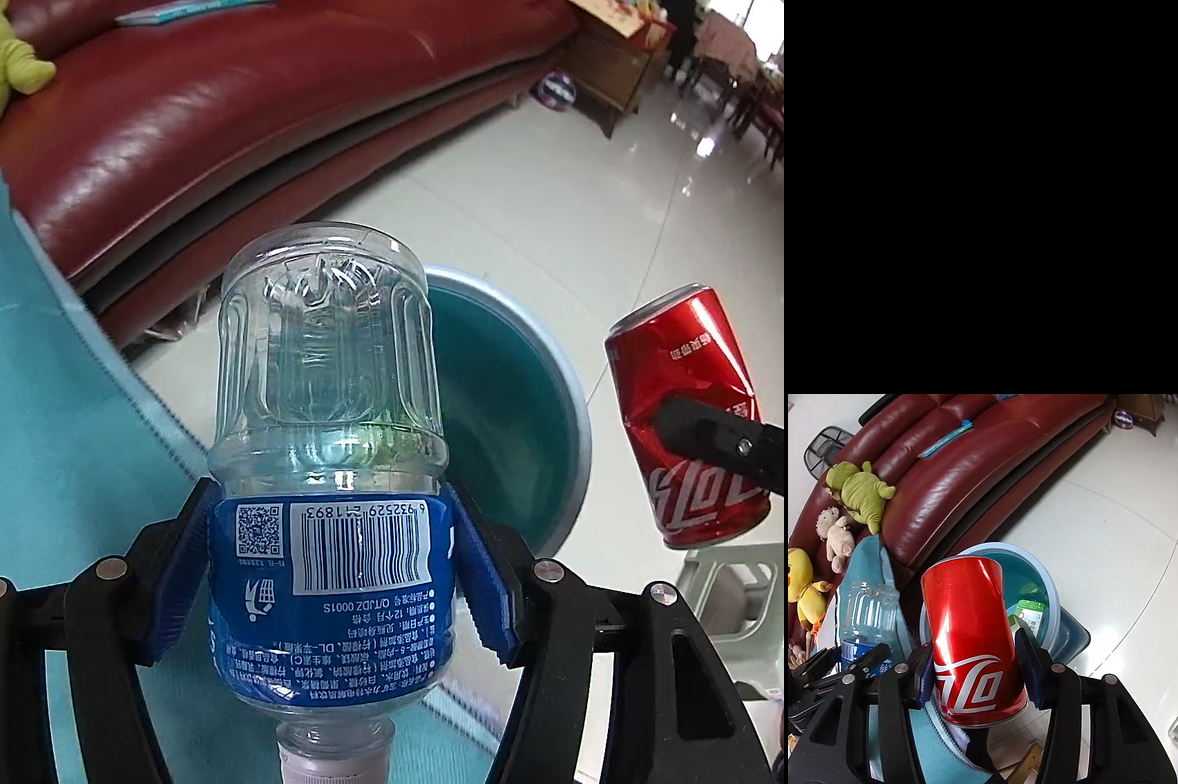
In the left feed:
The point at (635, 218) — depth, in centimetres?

About 109.7 centimetres

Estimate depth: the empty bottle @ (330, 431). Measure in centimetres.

About 9.1 centimetres

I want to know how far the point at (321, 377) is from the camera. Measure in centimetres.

About 9.4 centimetres

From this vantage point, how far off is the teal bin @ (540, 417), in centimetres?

About 30.9 centimetres

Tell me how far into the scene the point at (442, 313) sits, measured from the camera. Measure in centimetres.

About 31.8 centimetres

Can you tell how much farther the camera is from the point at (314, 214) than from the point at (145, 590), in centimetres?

About 79.1 centimetres

